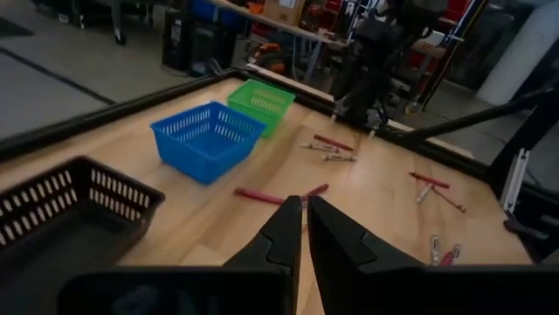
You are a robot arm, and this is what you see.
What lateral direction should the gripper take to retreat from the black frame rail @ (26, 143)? Right.
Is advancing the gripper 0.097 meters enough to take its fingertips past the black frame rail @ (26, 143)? No.
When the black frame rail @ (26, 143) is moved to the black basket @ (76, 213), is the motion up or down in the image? Down.
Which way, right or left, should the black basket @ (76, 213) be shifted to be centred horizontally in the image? Right.
